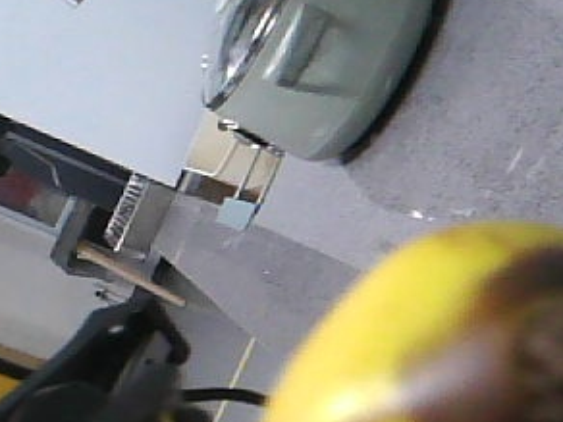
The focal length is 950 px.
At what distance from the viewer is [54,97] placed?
63.44 inches

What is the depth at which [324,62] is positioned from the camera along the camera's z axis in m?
0.787

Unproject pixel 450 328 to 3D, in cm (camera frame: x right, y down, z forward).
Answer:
(1.2, 0.8, 6.5)

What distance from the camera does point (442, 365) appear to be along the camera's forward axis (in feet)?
0.210

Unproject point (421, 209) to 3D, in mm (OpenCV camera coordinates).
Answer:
(101, -1, 679)

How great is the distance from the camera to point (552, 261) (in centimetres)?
6.8

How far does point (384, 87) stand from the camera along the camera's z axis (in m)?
0.812

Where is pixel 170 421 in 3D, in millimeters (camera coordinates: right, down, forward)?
(-12, 22, 104)

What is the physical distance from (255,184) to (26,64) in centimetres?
59.3

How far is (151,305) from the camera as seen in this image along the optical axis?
0.742 ft

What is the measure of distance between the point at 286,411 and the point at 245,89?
2.442ft

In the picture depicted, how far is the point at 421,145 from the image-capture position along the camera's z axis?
0.730 meters

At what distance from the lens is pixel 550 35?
60.7cm

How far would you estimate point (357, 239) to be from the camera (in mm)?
770

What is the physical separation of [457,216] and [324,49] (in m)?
0.227
